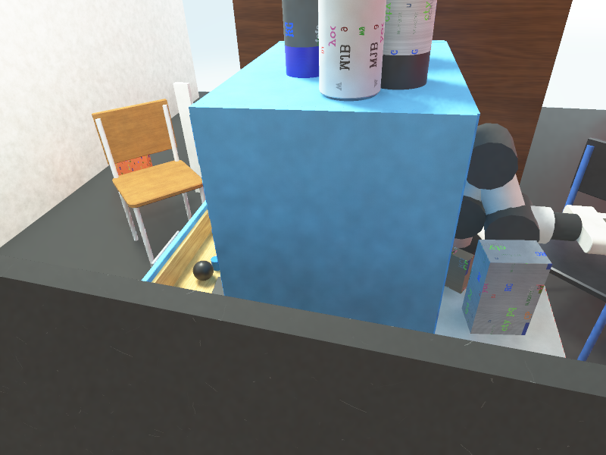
<question>For the log: distance between the spot at (192, 174) and the ball seen at (203, 270), in cm?</question>
<answer>approximately 172 centimetres</answer>
<question>For the log: distance between the spot at (126, 149) and the box seen at (504, 286), in cm?</question>
<answer>approximately 229 centimetres</answer>
<question>For the log: distance between the spot at (211, 174) and the spot at (466, 215), in cm?</question>
<answer>approximately 55 centimetres</answer>
<question>For the log: distance between the spot at (256, 186) and the spot at (510, 283), in cm?</question>
<answer>approximately 45 centimetres</answer>
<question>Please tell me the depth of the spot at (545, 277) as seen from the camera. In cm, please.</question>
<answer>approximately 66 centimetres</answer>
<question>What's the depth of the box seen at (504, 286) in this frame, in cm?</question>
<answer>approximately 68 centimetres</answer>
<question>Depth check: which is nearer the camera, the spot at (510, 283) or the ball seen at (203, 270)?</question>
<answer>the spot at (510, 283)</answer>
